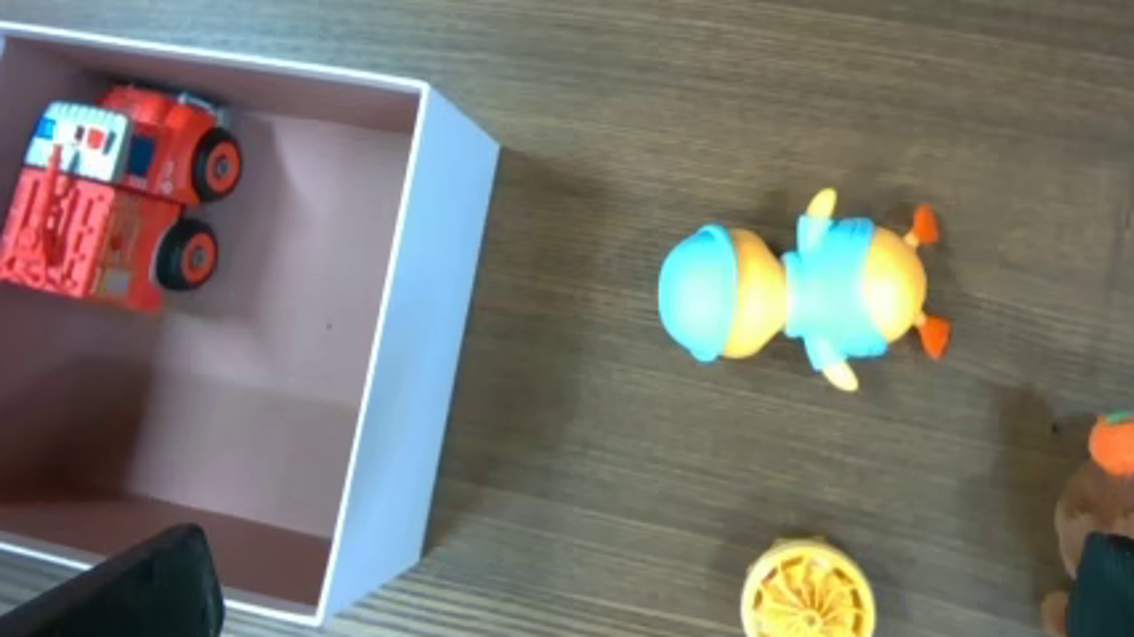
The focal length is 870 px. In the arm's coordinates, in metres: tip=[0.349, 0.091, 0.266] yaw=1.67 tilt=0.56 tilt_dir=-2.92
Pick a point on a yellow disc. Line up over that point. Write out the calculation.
Yellow disc: at (808, 611)
Where the gripper would land: (705, 418)
Gap right in the picture ≈ 0.041 m
Gap up in the picture ≈ -0.071 m
Picture right, in the arm's axes = (cos(yaw), sin(yaw)) = (cos(1.67), sin(1.67)) = (-0.099, 0.995)
Picture up, in the arm's axes = (-sin(yaw), cos(yaw)) = (-0.995, -0.099)
Move = gap right · picture right + gap up · picture up = 0.041 · (-0.099, 0.995) + (-0.071) · (-0.995, -0.099) = (0.067, 0.048) m
Target = tip + move = (0.349, 0.091) + (0.067, 0.048) = (0.416, 0.139) m
Length of the move = √(0.067² + 0.048²) = 0.082 m
Lined up already (within 0.02 m)? 0.082 ≥ 0.02, so no
